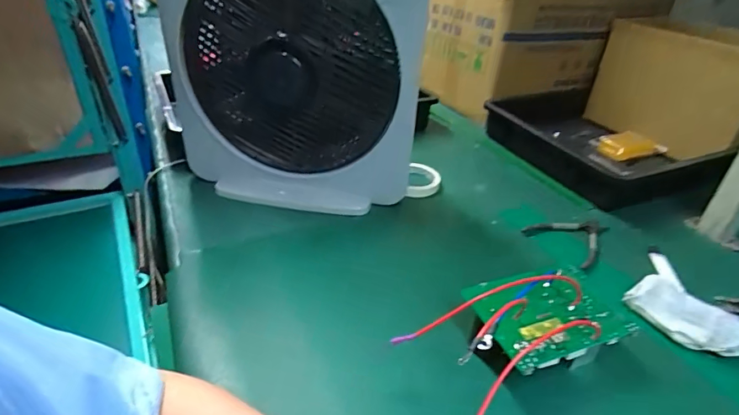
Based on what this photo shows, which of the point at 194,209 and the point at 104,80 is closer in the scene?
the point at 194,209

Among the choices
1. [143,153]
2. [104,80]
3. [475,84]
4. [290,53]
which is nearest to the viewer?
[290,53]

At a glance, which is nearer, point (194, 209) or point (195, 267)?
point (195, 267)

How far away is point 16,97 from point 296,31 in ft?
1.872

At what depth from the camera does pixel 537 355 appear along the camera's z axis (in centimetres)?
42.2

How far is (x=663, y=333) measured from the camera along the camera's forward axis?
0.522 meters

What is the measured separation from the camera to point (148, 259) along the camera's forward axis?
0.801 metres

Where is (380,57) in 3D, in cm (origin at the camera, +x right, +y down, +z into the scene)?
(1.4, -19.3, 56.4)

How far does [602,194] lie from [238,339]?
25.28 inches

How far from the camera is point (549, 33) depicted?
92.9cm

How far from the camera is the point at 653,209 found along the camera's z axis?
0.775m

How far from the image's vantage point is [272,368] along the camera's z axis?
0.567 meters

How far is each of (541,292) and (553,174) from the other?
40.8 cm

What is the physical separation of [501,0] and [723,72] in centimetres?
65.5

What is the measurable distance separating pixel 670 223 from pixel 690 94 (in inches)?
24.83

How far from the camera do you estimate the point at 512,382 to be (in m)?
0.443

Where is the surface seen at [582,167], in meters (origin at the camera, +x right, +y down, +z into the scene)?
(0.376, -0.070, 0.772)

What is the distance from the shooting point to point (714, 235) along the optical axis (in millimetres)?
711

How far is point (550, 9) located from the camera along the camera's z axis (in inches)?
35.64

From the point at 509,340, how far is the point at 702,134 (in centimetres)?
117.6

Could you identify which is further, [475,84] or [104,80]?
[475,84]

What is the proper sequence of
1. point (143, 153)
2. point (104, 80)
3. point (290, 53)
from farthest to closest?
1. point (143, 153)
2. point (104, 80)
3. point (290, 53)

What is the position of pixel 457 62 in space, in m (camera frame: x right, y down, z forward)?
(0.209, -0.344, 1.039)
